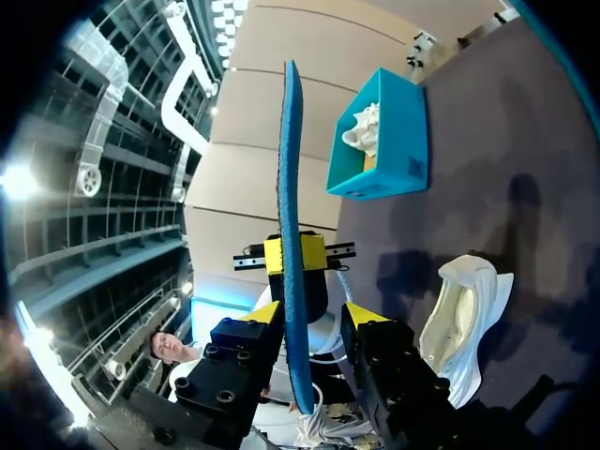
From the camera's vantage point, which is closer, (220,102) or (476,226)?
(476,226)

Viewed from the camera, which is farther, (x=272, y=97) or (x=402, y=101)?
(x=272, y=97)

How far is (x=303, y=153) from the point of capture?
1.85 meters

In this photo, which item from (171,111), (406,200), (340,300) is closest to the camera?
(406,200)

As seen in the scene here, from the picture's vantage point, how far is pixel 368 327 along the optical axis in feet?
0.28

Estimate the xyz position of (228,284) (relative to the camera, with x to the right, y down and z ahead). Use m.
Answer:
(-0.912, 0.579, 1.935)

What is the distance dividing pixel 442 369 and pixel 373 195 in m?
0.51

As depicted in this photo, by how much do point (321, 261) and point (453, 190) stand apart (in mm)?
319

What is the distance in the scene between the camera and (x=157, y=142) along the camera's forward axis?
377.2 cm

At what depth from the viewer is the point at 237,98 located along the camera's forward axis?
59.09 inches

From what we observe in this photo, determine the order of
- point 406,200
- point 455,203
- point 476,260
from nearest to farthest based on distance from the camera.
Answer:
point 476,260 → point 455,203 → point 406,200

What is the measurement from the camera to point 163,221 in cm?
517.4

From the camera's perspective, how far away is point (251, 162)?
67.20 inches

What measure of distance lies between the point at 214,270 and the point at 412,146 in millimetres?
2023

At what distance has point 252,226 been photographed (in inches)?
63.64

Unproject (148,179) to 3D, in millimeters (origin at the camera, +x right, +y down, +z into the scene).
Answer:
(-4569, -1423, 3937)

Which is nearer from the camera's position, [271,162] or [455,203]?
[455,203]

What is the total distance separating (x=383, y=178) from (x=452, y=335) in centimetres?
32.8

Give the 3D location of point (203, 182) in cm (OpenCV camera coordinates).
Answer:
(-97.2, -43.1, 153.3)

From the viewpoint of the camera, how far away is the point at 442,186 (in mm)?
333

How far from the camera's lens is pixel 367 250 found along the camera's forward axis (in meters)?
0.63

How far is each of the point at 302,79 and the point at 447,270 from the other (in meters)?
2.01

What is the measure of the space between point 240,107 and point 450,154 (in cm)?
188.8
